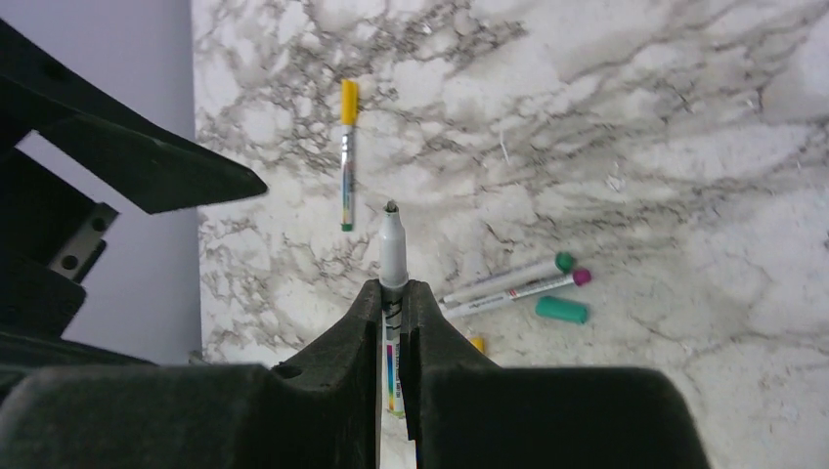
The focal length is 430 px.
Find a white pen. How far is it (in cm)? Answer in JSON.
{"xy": [580, 277], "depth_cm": 25.9}
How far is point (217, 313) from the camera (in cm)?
62.5
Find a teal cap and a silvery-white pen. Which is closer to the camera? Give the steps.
Teal cap: pixel (553, 308), depth ≈ 27.1 cm
Silvery-white pen: pixel (349, 87), depth ≈ 38.9 cm
Comparison: 27.1 < 38.9
Answer: teal cap
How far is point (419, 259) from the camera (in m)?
0.355
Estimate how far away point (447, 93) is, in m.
0.327
